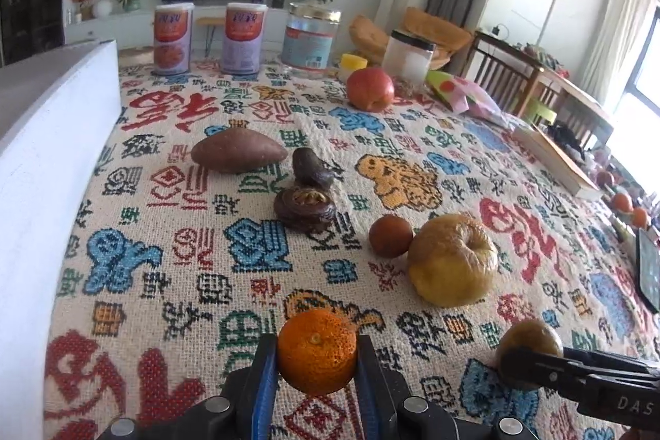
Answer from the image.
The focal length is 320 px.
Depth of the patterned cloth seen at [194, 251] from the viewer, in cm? 20.5 cm, roughly.
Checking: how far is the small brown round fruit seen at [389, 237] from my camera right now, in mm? Approximately 220 mm.
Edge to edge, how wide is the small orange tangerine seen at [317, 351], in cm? About 2.6 cm.
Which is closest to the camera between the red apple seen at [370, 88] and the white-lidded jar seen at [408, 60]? Going with the red apple.
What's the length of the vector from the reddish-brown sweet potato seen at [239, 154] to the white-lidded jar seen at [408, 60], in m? Around 0.411 m.
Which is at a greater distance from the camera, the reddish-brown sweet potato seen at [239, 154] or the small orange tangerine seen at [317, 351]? I'd go with the reddish-brown sweet potato.
